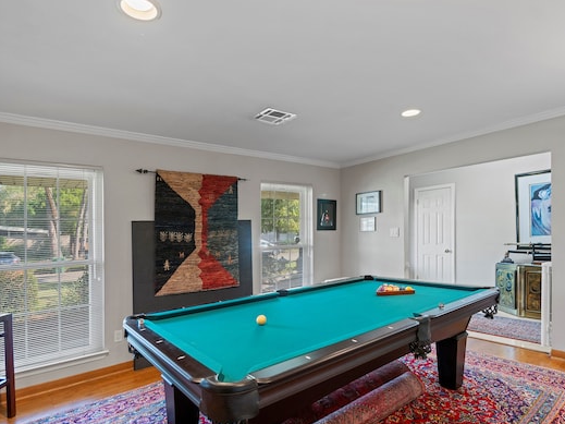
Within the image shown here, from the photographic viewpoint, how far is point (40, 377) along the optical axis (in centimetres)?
278

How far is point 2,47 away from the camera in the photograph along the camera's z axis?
1772 mm

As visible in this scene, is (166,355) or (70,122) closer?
(166,355)

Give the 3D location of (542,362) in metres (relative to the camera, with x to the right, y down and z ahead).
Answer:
(2.40, 1.39, 3.00)

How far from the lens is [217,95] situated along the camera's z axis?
8.10 feet

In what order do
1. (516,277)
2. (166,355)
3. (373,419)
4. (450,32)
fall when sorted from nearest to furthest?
(166,355) → (450,32) → (373,419) → (516,277)

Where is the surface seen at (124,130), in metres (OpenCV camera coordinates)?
(-1.56, -0.81, 3.26)

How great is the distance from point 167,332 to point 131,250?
1.83 metres

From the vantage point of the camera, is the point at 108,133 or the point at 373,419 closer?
the point at 373,419

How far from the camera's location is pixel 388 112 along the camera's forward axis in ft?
9.50

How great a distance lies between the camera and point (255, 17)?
157cm

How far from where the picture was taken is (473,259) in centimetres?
519

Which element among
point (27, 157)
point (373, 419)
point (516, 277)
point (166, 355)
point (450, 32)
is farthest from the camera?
point (516, 277)

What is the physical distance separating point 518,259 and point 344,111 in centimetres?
369

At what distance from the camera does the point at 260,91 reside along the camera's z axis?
2396 millimetres

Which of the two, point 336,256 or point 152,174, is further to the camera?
point 336,256

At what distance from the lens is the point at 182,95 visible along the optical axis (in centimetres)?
246

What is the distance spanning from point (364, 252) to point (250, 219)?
181cm

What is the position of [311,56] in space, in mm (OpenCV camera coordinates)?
(172, -911, 1922)

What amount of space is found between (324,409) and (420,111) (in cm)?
248

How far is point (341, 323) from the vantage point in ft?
6.21

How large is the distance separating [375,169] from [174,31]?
3.58 meters

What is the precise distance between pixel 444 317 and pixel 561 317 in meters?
1.86
